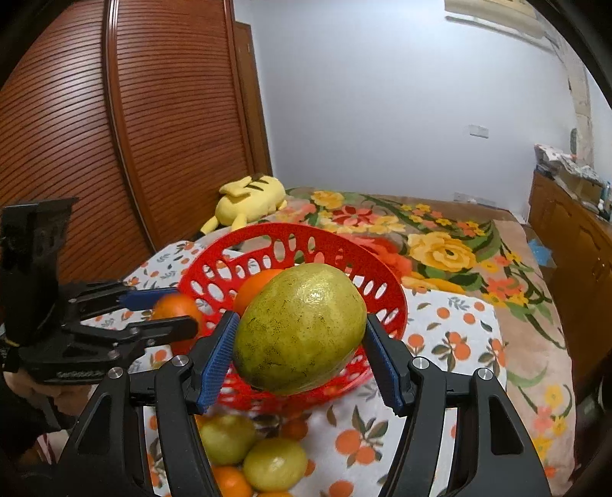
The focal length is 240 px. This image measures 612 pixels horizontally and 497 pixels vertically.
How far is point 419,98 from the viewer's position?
1375 millimetres

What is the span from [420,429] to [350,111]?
2.104 metres

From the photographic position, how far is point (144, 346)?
121mm

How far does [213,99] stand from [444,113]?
1.650m

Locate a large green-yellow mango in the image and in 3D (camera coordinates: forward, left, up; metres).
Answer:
(300,328), at (0.085, 0.000, -0.028)

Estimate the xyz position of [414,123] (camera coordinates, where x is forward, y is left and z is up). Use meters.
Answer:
(1.516, -0.920, 1.044)

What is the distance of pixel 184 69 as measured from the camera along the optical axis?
71.0cm

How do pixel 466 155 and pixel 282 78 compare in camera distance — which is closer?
pixel 466 155

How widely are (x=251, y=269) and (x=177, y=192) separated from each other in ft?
2.354

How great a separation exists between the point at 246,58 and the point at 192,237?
1685 mm

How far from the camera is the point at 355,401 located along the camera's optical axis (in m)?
0.204

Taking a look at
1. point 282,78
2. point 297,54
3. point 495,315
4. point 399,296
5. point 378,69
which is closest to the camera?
point 399,296

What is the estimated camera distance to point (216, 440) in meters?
0.140

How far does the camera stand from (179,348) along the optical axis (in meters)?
0.172

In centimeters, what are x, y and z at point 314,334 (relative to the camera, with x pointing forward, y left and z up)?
(8.4, -0.5, -3.0)

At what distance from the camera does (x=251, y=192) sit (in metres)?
1.092

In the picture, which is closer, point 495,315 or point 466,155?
point 495,315

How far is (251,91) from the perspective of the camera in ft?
5.503
